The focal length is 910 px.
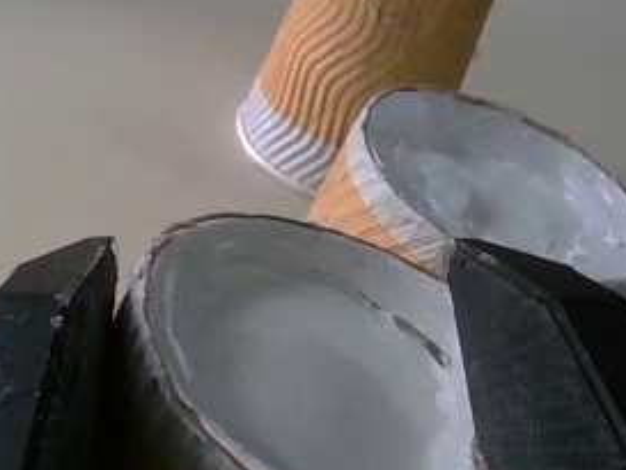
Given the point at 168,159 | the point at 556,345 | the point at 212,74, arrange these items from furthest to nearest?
the point at 212,74, the point at 168,159, the point at 556,345

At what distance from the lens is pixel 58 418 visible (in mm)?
69

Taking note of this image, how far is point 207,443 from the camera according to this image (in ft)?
0.259

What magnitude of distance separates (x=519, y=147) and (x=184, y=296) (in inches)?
3.72

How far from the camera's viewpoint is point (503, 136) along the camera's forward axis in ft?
0.578

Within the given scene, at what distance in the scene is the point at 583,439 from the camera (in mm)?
73

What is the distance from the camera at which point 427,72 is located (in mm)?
275

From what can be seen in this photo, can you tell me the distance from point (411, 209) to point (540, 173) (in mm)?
44

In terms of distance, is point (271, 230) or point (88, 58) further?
point (88, 58)

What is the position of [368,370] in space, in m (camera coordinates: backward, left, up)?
(-0.107, -0.006, -0.016)

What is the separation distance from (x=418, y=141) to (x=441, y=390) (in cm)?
6.6

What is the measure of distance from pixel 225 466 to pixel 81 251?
30 millimetres

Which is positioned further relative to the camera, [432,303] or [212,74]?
[212,74]

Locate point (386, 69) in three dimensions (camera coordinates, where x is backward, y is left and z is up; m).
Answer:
(-0.272, -0.021, 0.049)

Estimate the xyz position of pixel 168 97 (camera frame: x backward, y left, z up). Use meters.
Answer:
(-0.304, 0.049, 0.047)

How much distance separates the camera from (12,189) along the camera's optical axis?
0.238 metres

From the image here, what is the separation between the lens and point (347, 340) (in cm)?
11.1

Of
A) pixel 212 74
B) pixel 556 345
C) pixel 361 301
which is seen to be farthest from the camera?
pixel 212 74

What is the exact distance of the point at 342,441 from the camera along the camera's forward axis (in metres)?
0.091

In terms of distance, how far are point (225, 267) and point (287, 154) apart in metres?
0.178

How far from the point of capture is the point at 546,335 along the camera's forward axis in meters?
0.082
